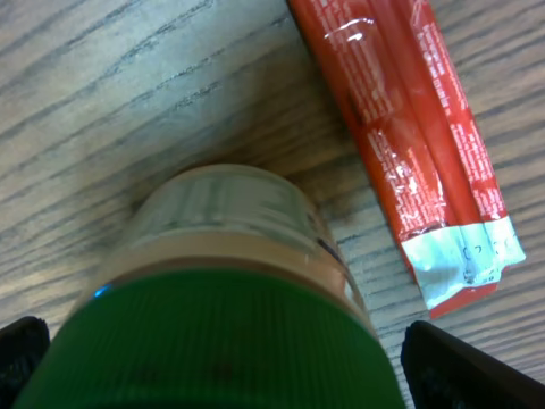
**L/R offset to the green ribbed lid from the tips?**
Left by 0.002 metres

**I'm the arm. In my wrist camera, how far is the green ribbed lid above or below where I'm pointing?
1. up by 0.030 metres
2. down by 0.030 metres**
1

